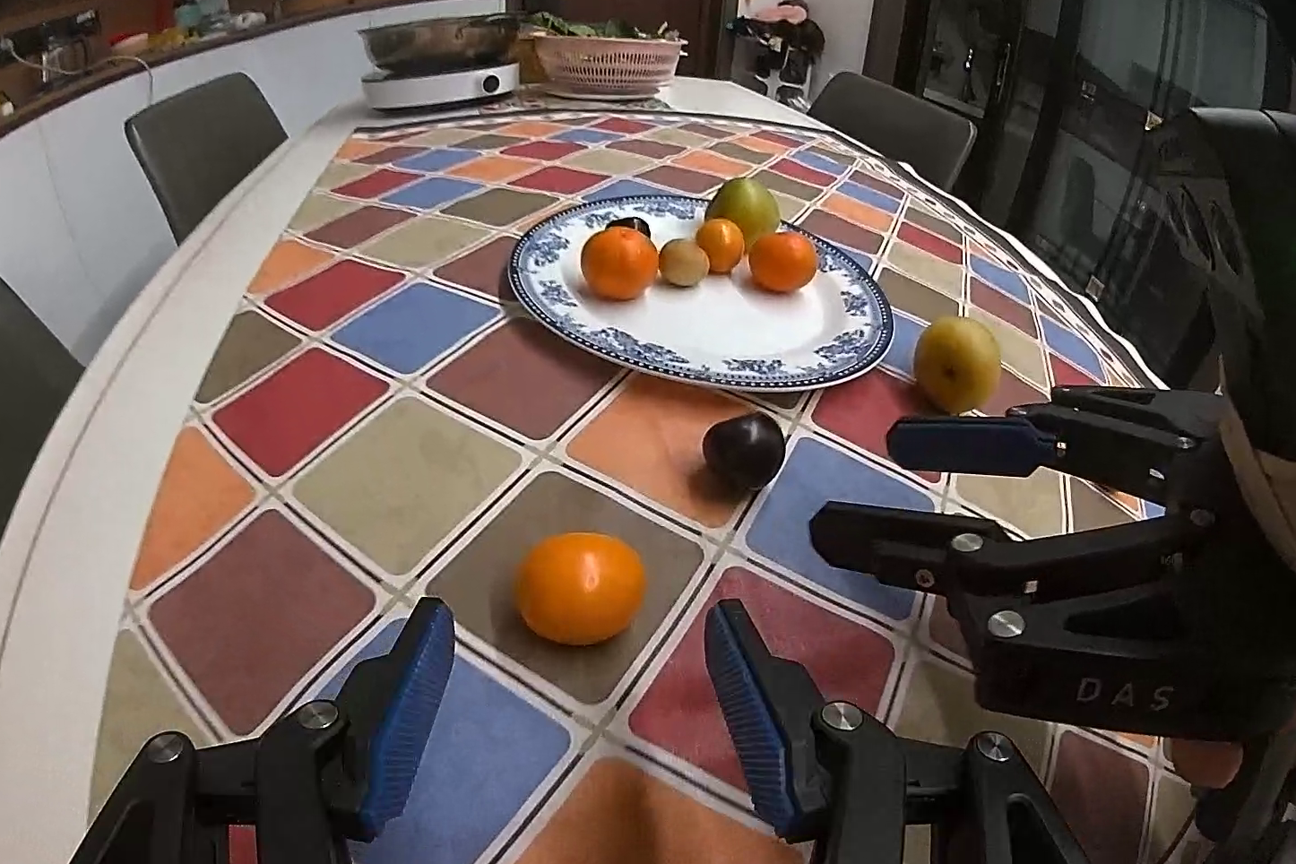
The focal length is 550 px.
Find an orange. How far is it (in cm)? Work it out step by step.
Location: (583, 583)
Edge pixels: (514, 589), (644, 589)
Size in pixels = 644 - 514 = 130 px
Physical size ≈ 3.6 cm
Distance from the camera = focal length * physical size / size in pixels = 550 * 3.6 / 130 = 15.2 cm
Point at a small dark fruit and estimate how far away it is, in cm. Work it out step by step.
Location: (742, 449)
Edge pixels: (735, 418), (756, 489)
Size in pixels = sqrt((756 - 735)^2 + (489 - 418)^2) = 74 px
Physical size ≈ 2.6 cm
Distance from the camera = focal length * physical size / size in pixels = 550 * 2.6 / 74 = 19.3 cm
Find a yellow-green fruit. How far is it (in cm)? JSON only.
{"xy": [955, 352], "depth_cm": 20.9}
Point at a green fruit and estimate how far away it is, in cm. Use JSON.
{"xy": [742, 198], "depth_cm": 30.0}
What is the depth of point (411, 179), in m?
0.43
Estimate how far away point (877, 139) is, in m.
0.69
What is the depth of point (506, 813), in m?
0.12
